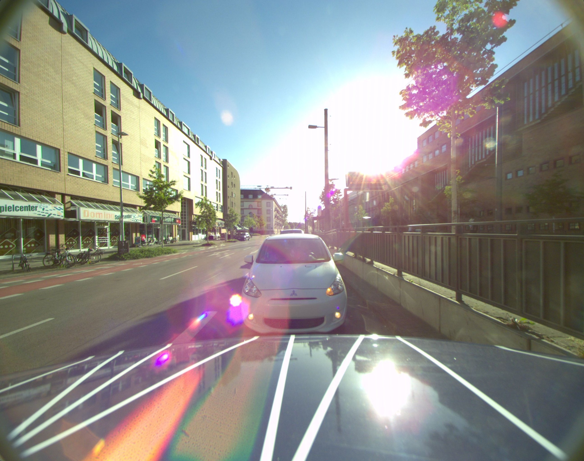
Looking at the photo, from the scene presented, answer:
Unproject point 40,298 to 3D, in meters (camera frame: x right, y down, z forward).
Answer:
(-7.27, 1.89, 5.91)

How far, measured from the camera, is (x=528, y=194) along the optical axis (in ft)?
77.5

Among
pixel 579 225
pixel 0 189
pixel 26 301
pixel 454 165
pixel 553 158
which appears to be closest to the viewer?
pixel 454 165

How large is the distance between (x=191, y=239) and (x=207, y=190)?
36.5 feet

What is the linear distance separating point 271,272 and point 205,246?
24785 mm

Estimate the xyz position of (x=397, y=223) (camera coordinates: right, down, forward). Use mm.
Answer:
(27095, -2383, 53193)

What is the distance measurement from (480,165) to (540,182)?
10948 millimetres

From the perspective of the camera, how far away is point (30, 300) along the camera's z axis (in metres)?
5.72

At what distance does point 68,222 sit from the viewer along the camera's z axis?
16.7 metres

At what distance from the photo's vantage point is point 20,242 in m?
13.8

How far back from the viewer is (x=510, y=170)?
25444mm

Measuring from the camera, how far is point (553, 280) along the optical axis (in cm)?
157

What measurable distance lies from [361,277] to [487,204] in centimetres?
3453

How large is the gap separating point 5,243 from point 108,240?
7086 mm

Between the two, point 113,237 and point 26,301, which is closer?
point 26,301

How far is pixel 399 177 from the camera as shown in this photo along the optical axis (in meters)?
52.3

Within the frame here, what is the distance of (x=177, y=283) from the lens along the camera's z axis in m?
7.13

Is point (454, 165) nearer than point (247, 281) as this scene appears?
No

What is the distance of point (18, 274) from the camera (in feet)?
31.6

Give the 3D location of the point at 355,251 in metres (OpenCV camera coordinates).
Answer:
(2.00, 0.62, 6.62)

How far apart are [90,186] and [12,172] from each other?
16.1 ft

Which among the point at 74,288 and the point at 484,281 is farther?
the point at 74,288

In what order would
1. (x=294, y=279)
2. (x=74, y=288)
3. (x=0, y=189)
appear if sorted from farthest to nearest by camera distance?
(x=0, y=189) > (x=74, y=288) > (x=294, y=279)
